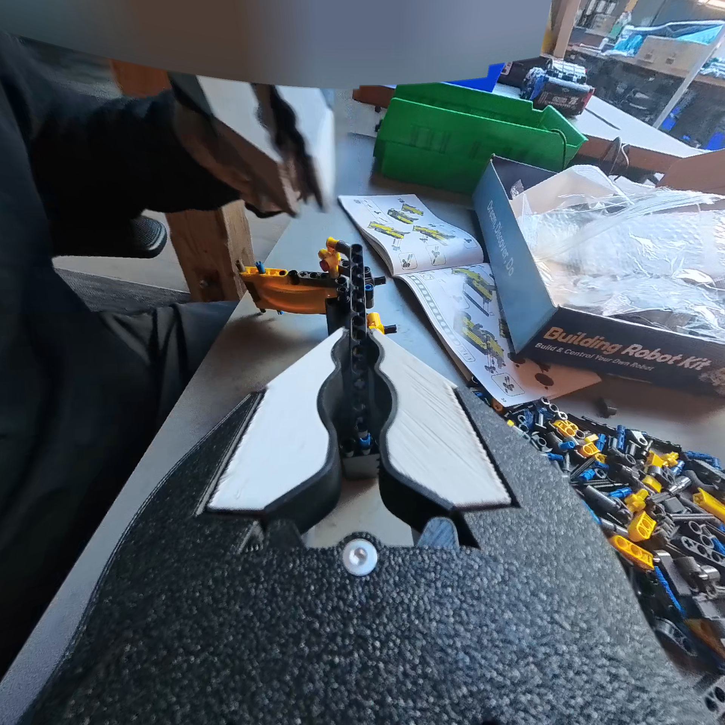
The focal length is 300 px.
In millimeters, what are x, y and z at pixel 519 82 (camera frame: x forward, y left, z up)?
(872, -449, 804)

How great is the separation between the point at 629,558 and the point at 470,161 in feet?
1.674

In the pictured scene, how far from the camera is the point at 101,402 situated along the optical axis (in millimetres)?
228

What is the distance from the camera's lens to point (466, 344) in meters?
0.275

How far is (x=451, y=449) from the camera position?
0.251 ft

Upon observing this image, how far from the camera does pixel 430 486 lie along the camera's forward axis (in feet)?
0.221

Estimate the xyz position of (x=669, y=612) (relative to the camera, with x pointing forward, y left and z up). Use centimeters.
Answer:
(16.7, -16.9, -13.7)

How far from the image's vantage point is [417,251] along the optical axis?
344mm

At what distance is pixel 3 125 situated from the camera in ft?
0.602

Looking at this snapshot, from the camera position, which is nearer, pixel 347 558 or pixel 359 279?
pixel 347 558

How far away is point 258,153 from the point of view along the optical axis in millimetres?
154

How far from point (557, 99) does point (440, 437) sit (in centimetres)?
94.0

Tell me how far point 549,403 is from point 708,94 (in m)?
3.634

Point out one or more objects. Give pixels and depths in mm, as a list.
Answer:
- dark blue kit box (511, 275): 304 mm
- wooden post (207, 250): 960 mm
- brick-built model (297, 286): 211 mm
- open instruction booklet (424, 234): 371 mm
- green bin (452, 145): 451 mm

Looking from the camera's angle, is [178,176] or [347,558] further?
[178,176]

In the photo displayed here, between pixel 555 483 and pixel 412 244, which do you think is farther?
pixel 412 244

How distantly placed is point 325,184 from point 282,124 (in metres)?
0.057

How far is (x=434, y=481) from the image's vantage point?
0.224ft
